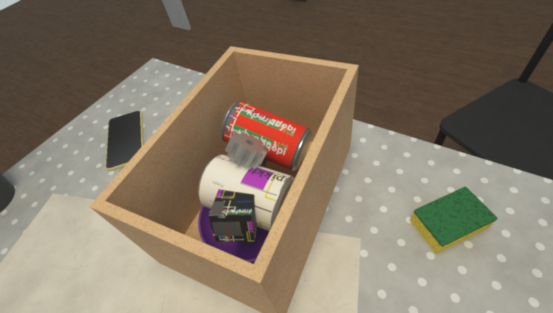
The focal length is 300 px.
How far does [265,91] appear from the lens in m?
0.498

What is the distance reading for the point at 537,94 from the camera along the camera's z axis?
1.073 m

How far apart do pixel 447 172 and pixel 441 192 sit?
0.135ft

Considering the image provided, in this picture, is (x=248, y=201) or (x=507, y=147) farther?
(x=507, y=147)

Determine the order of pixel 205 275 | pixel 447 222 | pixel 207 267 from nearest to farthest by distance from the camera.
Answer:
pixel 207 267 → pixel 205 275 → pixel 447 222

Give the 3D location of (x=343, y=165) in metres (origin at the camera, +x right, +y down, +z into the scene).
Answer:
(0.113, 0.015, 0.511)

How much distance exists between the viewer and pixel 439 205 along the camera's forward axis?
0.412 m

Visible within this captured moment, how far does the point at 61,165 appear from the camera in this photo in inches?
23.44

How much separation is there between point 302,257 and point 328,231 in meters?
0.076

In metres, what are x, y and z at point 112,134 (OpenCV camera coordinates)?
(-0.338, -0.045, 0.622)

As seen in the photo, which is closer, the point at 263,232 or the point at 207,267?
the point at 207,267

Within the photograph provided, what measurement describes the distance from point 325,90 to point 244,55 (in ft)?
0.435

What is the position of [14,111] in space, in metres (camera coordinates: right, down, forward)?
(-1.930, -0.333, 2.218)

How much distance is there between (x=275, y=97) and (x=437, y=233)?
1.008 feet

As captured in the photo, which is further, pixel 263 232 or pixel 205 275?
pixel 263 232

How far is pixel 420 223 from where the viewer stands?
409 millimetres

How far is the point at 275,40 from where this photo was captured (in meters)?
2.364

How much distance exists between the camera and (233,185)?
0.363 metres

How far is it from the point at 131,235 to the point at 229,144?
0.153 meters

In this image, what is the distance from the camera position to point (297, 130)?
41.6 cm

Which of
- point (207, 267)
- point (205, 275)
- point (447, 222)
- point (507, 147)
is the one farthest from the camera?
point (507, 147)

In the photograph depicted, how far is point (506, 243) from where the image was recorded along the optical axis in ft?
1.314

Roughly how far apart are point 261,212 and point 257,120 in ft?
0.443
